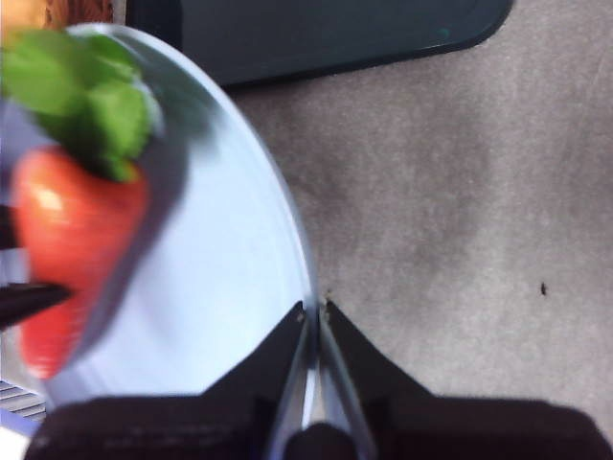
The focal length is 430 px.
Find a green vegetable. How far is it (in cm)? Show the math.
Pixel: (75, 81)
Opposite edges: (48, 134), (126, 50)
Size in the image = √((126 - 48)² + (134 - 50)²) = 115 px
Real size ≈ 3.9 cm
Depth = focal length × real size / size in the image = 430 × 3.9 / 115 = 14.6 cm
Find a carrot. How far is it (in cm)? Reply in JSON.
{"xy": [79, 189], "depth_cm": 15.5}
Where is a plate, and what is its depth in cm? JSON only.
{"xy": [215, 267], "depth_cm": 17.1}
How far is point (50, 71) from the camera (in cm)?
13.7
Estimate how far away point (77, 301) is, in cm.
18.7
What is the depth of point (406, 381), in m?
0.085
